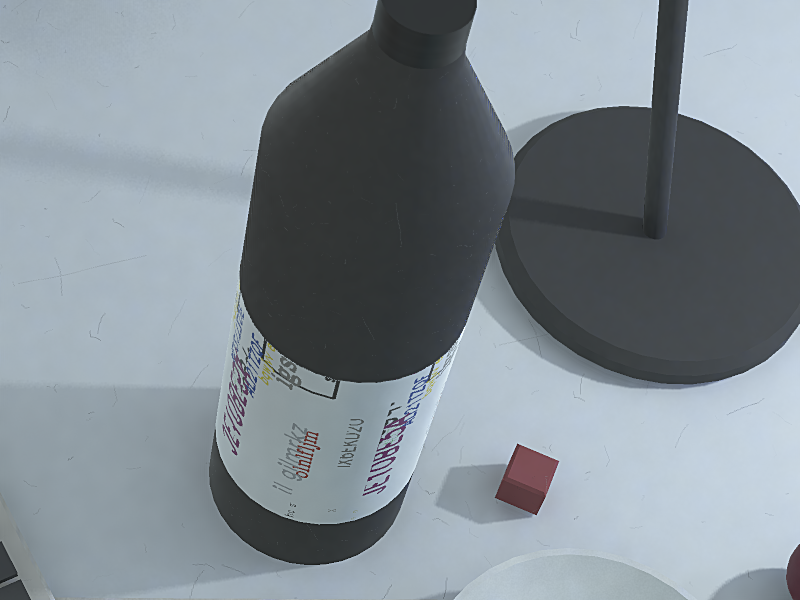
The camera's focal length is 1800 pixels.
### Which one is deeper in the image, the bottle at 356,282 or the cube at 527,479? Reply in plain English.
As for the cube at 527,479 and the bottle at 356,282, the farther away is the cube.

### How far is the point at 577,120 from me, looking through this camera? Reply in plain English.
Along the camera's viewing axis, the point at 577,120 is 920 millimetres out.

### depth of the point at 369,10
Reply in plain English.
The point at 369,10 has a depth from the camera of 963 millimetres.

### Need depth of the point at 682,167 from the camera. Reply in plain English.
The camera sees the point at 682,167 at a depth of 914 millimetres.

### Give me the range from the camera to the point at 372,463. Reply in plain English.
Measured from the camera, the point at 372,463 is 709 millimetres away.

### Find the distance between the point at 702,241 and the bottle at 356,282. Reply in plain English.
The distance of the point at 702,241 from the bottle at 356,282 is about 334 millimetres.

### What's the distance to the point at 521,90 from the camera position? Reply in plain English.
The camera sees the point at 521,90 at a depth of 949 millimetres.

